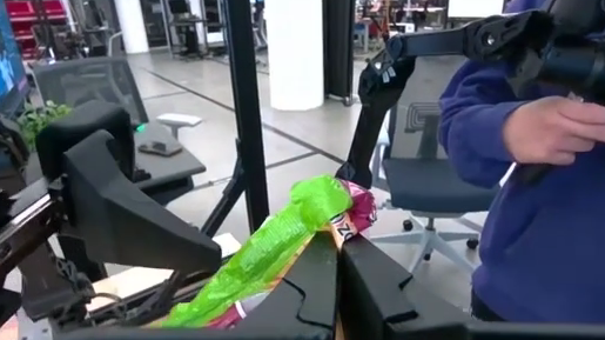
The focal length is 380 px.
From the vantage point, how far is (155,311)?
0.685m

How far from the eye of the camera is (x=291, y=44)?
4.672 meters

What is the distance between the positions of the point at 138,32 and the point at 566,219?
20.661 feet

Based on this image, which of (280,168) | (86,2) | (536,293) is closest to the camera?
(536,293)

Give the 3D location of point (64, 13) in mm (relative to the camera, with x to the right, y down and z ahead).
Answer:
(-3195, -2091, 5041)

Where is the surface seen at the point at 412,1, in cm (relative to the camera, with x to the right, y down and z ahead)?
(161.1, -245.6, 561.6)

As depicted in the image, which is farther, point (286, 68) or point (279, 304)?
point (286, 68)

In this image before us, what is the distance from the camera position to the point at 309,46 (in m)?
4.718

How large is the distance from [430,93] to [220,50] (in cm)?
526.5

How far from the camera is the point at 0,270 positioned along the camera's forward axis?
14.4cm

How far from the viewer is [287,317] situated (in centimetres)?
6.0

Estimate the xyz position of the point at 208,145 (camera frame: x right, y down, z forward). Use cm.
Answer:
(-92.8, -24.2, 374.3)

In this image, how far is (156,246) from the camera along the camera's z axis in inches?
6.41

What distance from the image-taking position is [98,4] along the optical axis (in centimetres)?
536.0

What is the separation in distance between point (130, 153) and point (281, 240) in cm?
13.9

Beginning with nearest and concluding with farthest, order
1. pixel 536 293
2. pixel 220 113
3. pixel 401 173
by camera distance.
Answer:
pixel 536 293, pixel 401 173, pixel 220 113

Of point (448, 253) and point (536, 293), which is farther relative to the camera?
point (448, 253)

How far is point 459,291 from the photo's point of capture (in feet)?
6.163

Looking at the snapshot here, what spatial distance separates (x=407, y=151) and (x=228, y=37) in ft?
5.485

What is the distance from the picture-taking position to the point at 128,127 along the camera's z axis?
0.678 feet

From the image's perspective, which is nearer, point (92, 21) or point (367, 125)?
point (367, 125)

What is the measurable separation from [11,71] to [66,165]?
44.45 inches

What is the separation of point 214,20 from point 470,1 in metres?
3.865
